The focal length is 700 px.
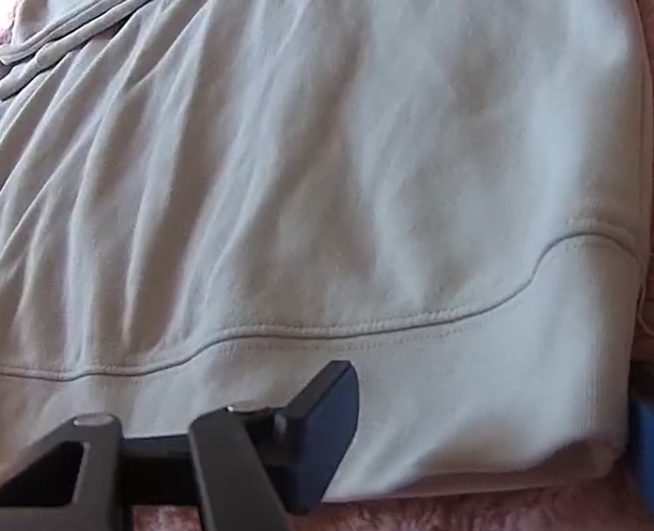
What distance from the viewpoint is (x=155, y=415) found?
228mm

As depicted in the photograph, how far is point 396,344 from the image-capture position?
194 mm

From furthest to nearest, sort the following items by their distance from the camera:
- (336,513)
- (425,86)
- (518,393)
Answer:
(425,86)
(336,513)
(518,393)

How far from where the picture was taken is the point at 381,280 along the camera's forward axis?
0.687 feet

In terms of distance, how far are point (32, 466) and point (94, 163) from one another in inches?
10.72

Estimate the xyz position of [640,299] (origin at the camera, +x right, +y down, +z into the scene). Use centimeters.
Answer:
(7.3, 0.9, 15.4)

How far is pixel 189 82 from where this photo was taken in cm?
32.8

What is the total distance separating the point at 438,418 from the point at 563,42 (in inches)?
5.09

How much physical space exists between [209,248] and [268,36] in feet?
0.37

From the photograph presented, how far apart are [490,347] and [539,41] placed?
11.1cm

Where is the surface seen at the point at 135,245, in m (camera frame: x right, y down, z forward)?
(-0.082, -0.007, 0.291)

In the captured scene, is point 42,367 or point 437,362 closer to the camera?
point 437,362

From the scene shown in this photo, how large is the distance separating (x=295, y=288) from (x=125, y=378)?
0.08 meters

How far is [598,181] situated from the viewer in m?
0.16

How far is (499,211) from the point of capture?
19.6cm

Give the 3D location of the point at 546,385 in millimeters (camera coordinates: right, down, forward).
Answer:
(47, 27, 147)

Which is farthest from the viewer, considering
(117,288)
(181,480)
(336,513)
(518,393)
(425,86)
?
(117,288)

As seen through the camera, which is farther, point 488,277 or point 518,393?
point 488,277

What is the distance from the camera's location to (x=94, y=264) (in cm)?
29.7

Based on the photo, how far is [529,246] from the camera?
178 millimetres

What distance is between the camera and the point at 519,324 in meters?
0.17

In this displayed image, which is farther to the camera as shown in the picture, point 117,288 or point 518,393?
point 117,288

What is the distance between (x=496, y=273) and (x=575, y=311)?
40mm
